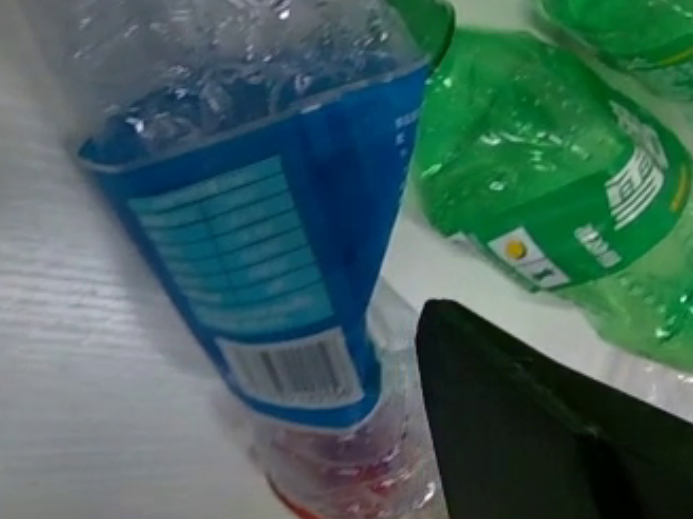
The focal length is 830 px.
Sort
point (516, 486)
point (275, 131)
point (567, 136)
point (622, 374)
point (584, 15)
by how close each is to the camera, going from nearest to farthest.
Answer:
1. point (516, 486)
2. point (275, 131)
3. point (567, 136)
4. point (584, 15)
5. point (622, 374)

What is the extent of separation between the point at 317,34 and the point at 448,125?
61 mm

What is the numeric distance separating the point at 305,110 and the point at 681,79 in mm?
132

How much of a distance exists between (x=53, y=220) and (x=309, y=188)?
67 millimetres

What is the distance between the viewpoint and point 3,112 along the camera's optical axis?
0.17 m

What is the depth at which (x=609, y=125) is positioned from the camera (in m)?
0.21

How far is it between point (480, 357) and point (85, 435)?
13.7 cm

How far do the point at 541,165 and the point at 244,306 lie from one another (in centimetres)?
9.2

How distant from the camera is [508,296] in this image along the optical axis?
29.8 centimetres

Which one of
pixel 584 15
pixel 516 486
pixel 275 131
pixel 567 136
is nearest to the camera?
pixel 516 486

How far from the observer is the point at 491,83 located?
212 mm

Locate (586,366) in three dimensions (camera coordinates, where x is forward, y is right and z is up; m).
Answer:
(0.344, 0.092, -0.041)

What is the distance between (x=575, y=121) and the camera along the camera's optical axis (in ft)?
0.69

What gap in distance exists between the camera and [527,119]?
0.21 metres

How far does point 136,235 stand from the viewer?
17.0cm

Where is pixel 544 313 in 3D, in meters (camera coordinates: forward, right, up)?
(0.314, 0.070, -0.019)

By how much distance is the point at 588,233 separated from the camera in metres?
0.22

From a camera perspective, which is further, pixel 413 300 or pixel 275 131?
pixel 413 300

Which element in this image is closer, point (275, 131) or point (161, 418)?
point (275, 131)

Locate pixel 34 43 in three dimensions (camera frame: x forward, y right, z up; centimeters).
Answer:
(16.9, -6.7, 4.7)

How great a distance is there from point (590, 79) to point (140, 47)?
119 millimetres

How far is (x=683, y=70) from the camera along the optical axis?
23.8cm
